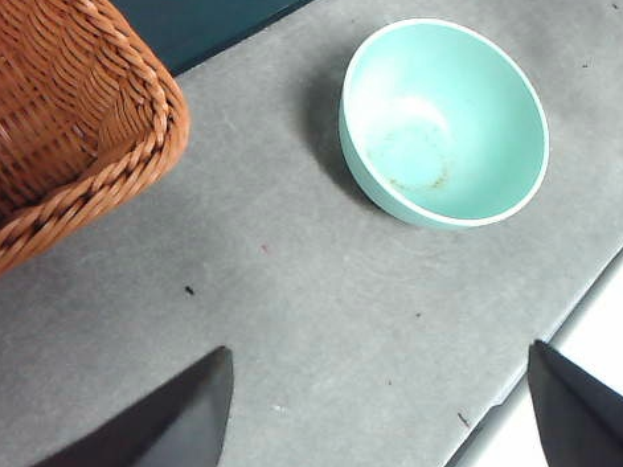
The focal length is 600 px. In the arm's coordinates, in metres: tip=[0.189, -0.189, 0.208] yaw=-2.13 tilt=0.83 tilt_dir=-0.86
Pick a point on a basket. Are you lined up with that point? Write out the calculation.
Basket: at (74, 115)
Where the gripper would land if it went straight down: (266, 434)
Gap right in the image ≈ -0.105 m
Gap up in the image ≈ 0.141 m
Image right, in the arm's axes = (cos(yaw), sin(yaw)) = (cos(-2.13), sin(-2.13)) = (-0.531, -0.848)
Image up, in the arm's axes = (-sin(yaw), cos(yaw)) = (0.848, -0.531)
Move = gap right × image right + gap up × image up = -0.105 × (-0.531, -0.848) + 0.141 × (0.848, -0.531) = (0.175, 0.014) m
New position = tip + move = (0.189, -0.189) + (0.175, 0.014) = (0.364, -0.175) m
Distance to move = √(0.175² + 0.014²) = 0.176 m
Lined up (within 0.02 m)? 0.176 ≥ 0.02, so no
